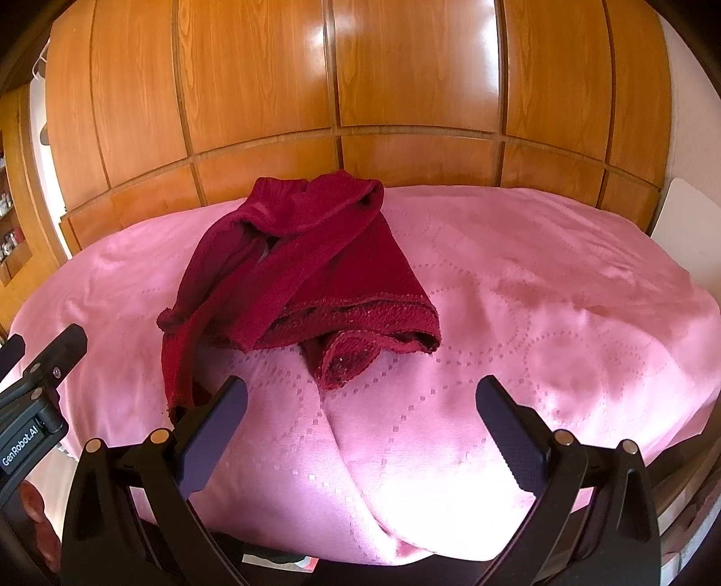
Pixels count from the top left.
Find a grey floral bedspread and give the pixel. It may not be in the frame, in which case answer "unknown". unknown
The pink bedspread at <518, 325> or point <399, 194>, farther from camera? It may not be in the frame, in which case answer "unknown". Point <399, 194>.
